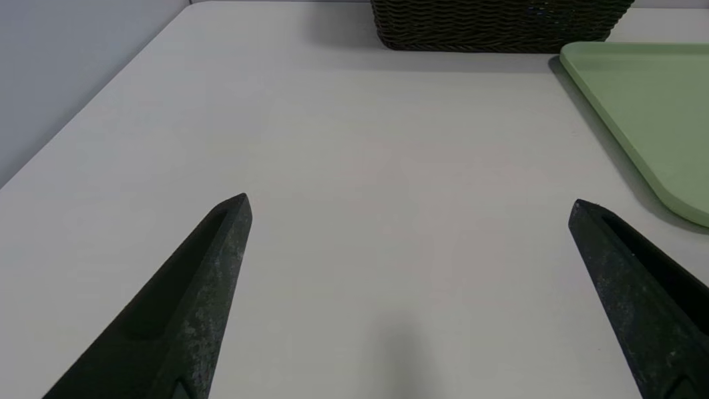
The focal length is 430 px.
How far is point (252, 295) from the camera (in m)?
0.22
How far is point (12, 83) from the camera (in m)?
0.30
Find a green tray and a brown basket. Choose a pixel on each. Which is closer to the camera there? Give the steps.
Green tray: at (699, 103), depth ≈ 36.1 cm
Brown basket: at (506, 15), depth ≈ 41.2 cm
Depths: 36.1 < 41.2
Closer: green tray
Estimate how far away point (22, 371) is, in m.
0.19
